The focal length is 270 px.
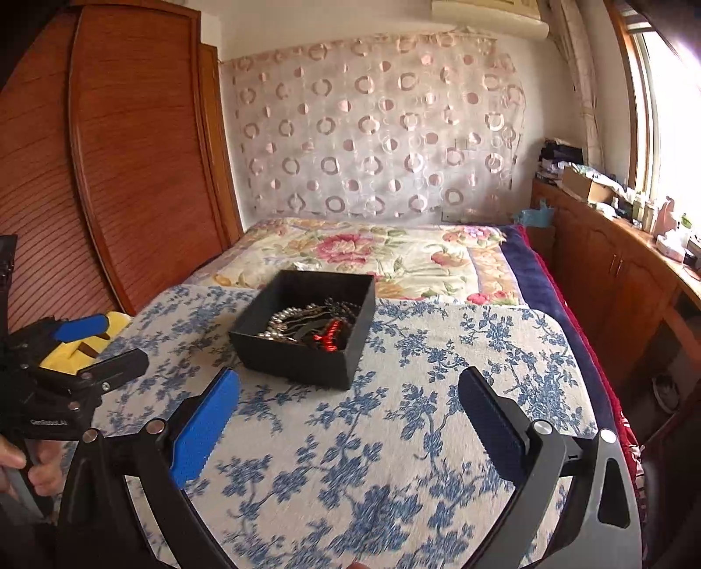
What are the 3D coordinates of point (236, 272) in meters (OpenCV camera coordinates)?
(-0.452, -0.091, 1.022)

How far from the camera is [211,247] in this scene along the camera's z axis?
4.128 ft

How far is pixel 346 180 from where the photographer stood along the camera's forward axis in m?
1.976

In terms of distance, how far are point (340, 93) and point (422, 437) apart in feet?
6.985

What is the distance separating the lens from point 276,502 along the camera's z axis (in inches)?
6.33

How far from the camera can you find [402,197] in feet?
6.473

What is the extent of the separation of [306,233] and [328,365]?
3.989ft

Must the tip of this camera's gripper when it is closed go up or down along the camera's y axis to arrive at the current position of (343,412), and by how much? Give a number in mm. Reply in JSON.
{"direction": "down", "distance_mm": 72}

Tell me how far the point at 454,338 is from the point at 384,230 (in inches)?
43.30

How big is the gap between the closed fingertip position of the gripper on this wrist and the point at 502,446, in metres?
0.081

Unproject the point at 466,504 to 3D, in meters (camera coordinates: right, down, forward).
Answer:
(0.089, 0.159, 0.144)

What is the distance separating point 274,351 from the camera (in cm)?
24.6

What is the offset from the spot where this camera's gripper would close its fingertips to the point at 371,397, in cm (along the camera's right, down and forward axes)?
(2.1, 6.1, 11.6)

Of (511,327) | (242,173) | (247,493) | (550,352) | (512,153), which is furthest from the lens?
(242,173)

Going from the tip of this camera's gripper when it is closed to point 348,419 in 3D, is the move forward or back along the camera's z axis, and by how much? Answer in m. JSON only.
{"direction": "forward", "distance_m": 0.097}

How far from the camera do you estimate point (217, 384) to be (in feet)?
0.298

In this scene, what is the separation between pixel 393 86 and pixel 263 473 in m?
2.139

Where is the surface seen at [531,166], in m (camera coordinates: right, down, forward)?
(1.410, -1.000, 1.562)

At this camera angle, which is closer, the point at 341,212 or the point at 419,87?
the point at 419,87

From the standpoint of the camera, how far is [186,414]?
7.0cm

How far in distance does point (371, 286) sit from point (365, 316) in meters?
0.036

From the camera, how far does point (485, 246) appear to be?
3.688 feet

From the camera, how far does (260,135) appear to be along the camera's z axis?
1855 mm

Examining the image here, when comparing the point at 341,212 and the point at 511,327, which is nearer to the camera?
the point at 511,327

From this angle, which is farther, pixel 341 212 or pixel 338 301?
pixel 341 212

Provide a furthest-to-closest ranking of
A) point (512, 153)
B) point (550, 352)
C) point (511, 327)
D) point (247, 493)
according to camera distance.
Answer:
point (512, 153), point (511, 327), point (550, 352), point (247, 493)

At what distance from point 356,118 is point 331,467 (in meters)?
2.080
